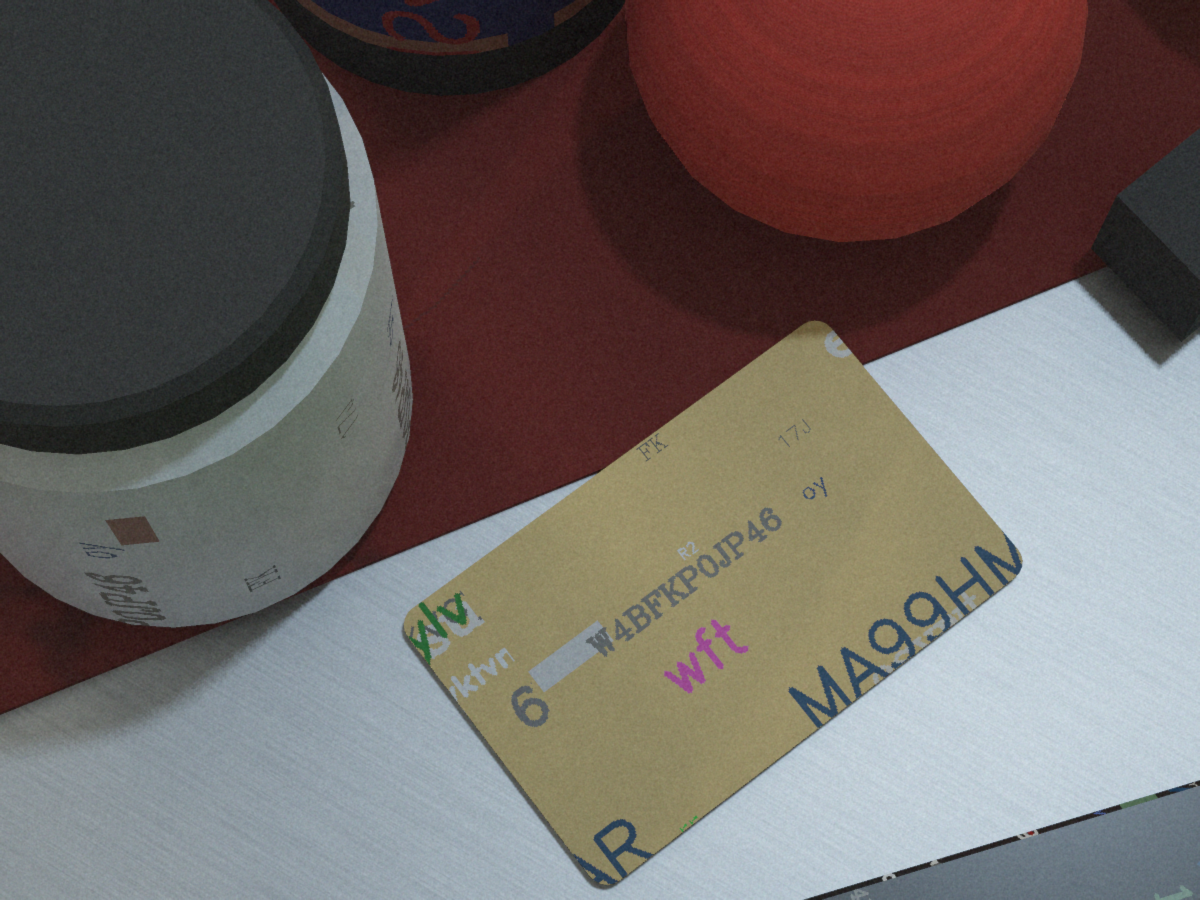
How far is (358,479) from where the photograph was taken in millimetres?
374

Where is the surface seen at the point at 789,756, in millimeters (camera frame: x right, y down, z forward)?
(30, 48, 392)

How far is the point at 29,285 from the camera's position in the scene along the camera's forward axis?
311 mm

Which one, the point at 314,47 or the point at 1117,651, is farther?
the point at 314,47

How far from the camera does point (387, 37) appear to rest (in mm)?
408

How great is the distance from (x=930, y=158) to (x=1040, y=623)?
0.079 m

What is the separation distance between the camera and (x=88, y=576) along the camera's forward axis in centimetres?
36.6

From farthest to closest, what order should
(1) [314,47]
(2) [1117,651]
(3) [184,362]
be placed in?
(1) [314,47], (2) [1117,651], (3) [184,362]

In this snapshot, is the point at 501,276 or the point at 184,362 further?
the point at 501,276

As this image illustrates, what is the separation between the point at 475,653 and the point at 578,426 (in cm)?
4.1

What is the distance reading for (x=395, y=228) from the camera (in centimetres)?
41.9

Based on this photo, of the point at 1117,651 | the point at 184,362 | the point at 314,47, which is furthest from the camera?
the point at 314,47

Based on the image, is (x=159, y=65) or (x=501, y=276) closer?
(x=159, y=65)

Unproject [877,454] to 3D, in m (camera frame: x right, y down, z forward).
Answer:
(0.045, 0.001, 0.406)

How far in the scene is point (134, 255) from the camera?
312 mm

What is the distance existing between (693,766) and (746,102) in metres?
0.103

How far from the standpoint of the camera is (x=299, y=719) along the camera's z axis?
39.4 cm

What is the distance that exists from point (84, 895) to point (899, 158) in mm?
167

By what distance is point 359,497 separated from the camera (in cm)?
38.1

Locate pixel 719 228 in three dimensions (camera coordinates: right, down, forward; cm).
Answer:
(2.0, -3.7, 41.9)

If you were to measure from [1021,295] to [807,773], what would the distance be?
8.8 cm

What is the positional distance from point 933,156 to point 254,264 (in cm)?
11.1

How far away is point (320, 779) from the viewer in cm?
39.1
